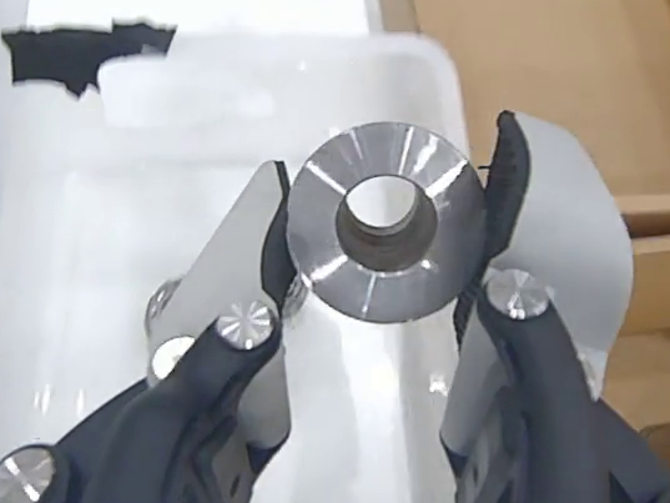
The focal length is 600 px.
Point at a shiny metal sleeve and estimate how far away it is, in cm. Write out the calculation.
Pixel: (387, 291)
Edge pixels: (385, 122), (385, 323)
Span in pixels = 323 - 122 = 201 px
Real span ≈ 3.8 cm
Depth = focal length * real span / span in pixels = 600 * 3.8 / 201 = 11.3 cm
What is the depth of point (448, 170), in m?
0.115
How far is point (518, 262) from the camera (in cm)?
9.6
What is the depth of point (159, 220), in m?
0.308
